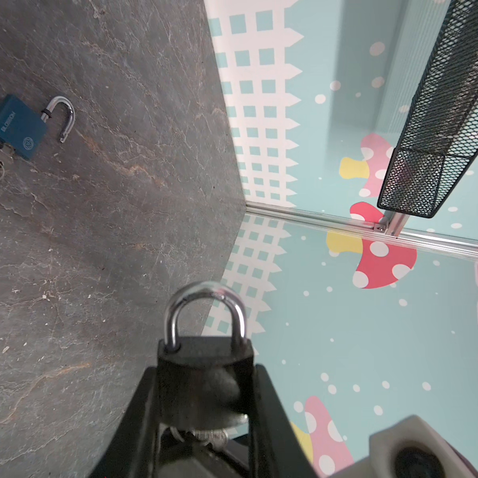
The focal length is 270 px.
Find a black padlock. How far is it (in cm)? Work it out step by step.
Position in the image: (204, 372)
Endpoints: (157, 356), (253, 356)
Size in pixels = 253 − 157 = 96 px
True size ≈ 3.1 cm
Depth = focal length × true size ÷ size in pixels = 270 × 3.1 ÷ 96 = 8.7 cm
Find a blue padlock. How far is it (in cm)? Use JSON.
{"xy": [18, 128], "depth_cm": 22.3}
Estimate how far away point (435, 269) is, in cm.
71.3
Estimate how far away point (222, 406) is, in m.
0.082
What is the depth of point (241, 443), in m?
0.172
